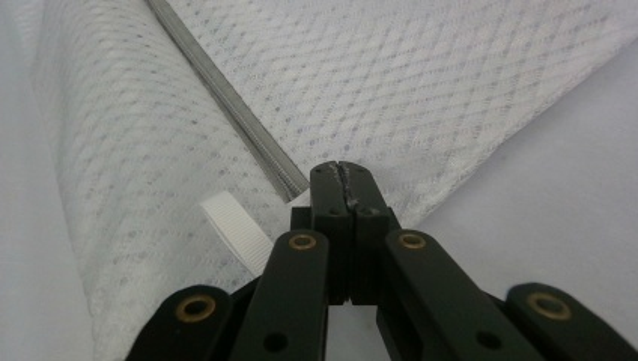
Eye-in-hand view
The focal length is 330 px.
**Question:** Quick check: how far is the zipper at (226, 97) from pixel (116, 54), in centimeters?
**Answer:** ~5.6 cm.

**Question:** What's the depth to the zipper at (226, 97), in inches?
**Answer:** ~5.6 in.

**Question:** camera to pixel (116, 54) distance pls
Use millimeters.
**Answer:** ~148 mm.

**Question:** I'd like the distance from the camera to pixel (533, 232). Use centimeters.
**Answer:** ~9.8 cm.

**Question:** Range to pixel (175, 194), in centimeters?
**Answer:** ~10.1 cm.

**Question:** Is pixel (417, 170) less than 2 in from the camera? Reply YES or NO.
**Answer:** NO.

